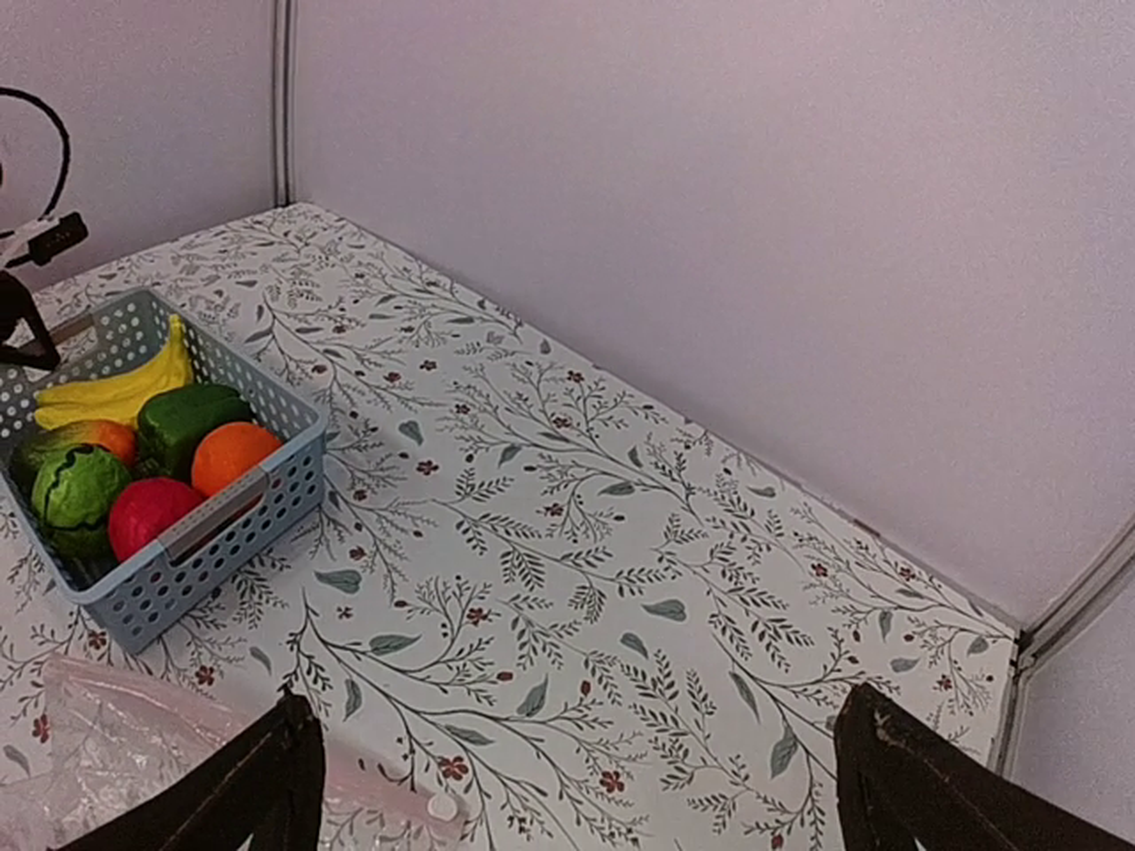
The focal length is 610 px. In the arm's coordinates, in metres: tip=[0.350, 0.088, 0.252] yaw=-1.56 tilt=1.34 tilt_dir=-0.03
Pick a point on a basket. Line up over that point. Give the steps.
Basket: pixel (164, 580)
Spot straight below the gripper: below the image
Error right in the image ≈ -0.213 m
Error up in the image ≈ 0.134 m
Image right, in the arm's axes = (cos(yaw), sin(yaw)) = (cos(-1.56), sin(-1.56)) = (0.011, -1.000)
Image up, in the arm's axes = (-sin(yaw), cos(yaw)) = (1.000, 0.011)
Move = error right · image right + error up · image up = -0.213 · (0.011, -1.000) + 0.134 · (1.000, 0.011) = (0.132, 0.214) m
New position = tip + move = (0.350, 0.088) + (0.132, 0.214) = (0.482, 0.302) m
Length of the move = √(0.132² + 0.214²) = 0.251 m
Lined up before the move (within 0.02 m)? 0.251 ≥ 0.02, so no
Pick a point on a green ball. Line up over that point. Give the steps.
Green ball: pixel (80, 479)
Spot straight below the gripper: below the image
Error right in the image ≈ -0.289 m
Error up in the image ≈ 0.172 m
Image right, in the arm's axes = (cos(yaw), sin(yaw)) = (cos(-1.56), sin(-1.56)) = (0.011, -1.000)
Image up, in the arm's axes = (-sin(yaw), cos(yaw)) = (1.000, 0.011)
Move = error right · image right + error up · image up = -0.289 · (0.011, -1.000) + 0.172 · (1.000, 0.011) = (0.169, 0.291) m
New position = tip + move = (0.350, 0.088) + (0.169, 0.291) = (0.519, 0.379) m
Length of the move = √(0.169² + 0.291²) = 0.337 m
Lined up before the move (within 0.02 m)? 0.337 ≥ 0.02, so no
